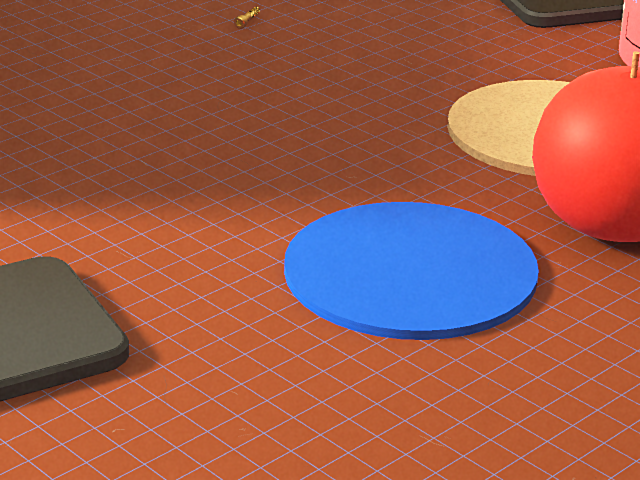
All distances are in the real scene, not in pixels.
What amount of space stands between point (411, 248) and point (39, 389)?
16.2 centimetres

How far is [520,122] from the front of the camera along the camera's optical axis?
759 mm

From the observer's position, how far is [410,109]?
0.778m

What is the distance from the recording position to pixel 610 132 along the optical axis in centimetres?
63.5

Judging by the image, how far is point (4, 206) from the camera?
691 mm

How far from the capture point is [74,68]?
2.664ft

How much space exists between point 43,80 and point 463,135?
0.666ft

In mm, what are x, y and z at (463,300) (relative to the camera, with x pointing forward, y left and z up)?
(626, -53, -22)

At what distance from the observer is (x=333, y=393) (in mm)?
579

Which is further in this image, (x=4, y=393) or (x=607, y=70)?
(x=607, y=70)

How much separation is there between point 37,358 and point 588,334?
7.77 inches

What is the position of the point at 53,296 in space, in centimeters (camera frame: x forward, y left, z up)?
(61.5, 9.7, -2.1)

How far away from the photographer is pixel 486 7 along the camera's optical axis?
2.916 feet

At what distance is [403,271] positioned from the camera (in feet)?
2.110

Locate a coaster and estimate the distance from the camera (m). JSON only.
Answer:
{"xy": [411, 270], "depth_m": 0.644}

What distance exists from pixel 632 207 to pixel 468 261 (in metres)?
0.065

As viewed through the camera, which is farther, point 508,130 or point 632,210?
point 508,130

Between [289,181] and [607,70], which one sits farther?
[289,181]
